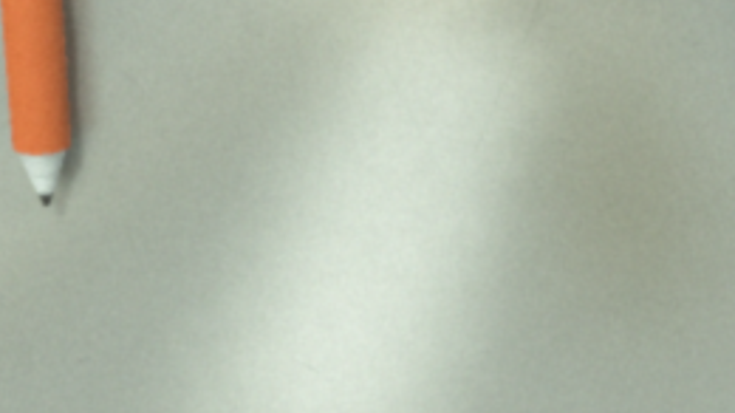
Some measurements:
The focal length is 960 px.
Query: Compute the depth of the spot at (x=117, y=100) in camera coordinates. Answer in a sentence.
Result: It's roughly 0.211 m from the lens.
Query: How far into the scene is the spot at (x=366, y=332), counting from the camera? Tell me briefly.
Result: About 0.224 m from the camera.
Query: Estimate the distance that separates the spot at (x=366, y=332) and the spot at (x=713, y=137). Tell me briefly.
Result: Estimated: 0.089 m.
Query: i need the depth for the spot at (x=7, y=29)
Answer in a sentence.
Result: It's about 0.198 m away.
Query: Which one is more distant from the lens: the spot at (x=349, y=57) or the spot at (x=295, y=374)? Answer in a sentence.
Result: The spot at (x=295, y=374) is further away.
Query: Any idea how far the spot at (x=349, y=57) is from the spot at (x=117, y=100)? Tell me briefly.
Result: Best guess: 0.049 m.
